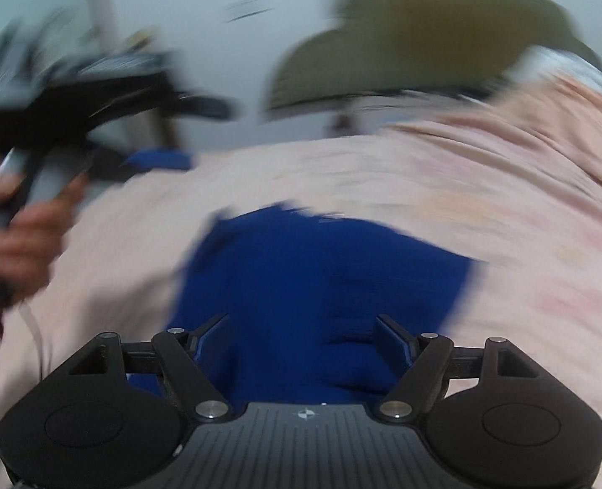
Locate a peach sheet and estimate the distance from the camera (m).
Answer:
[498, 215], 0.316 m

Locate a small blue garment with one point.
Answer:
(317, 283)

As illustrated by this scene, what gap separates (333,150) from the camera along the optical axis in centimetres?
60.4

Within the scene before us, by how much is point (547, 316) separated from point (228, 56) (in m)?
1.51

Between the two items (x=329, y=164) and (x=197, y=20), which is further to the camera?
(x=197, y=20)

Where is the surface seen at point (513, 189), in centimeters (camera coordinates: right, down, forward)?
(29.1, -7.6, 35.2)

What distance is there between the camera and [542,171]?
345 mm

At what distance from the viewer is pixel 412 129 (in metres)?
0.61

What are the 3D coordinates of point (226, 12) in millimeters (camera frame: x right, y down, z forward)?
(-350, -1070, 1125)

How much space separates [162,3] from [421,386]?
1.72 meters

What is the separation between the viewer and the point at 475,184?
38.5 centimetres

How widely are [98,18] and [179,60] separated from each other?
564 millimetres

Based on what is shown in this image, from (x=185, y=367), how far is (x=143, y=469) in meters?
0.04

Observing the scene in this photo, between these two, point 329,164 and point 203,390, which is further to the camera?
point 329,164

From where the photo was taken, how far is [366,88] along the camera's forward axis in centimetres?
127.5

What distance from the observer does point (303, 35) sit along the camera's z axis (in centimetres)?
118.4

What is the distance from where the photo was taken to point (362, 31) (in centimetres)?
112.3

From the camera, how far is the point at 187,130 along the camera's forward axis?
1.46m

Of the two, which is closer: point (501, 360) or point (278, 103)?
point (501, 360)
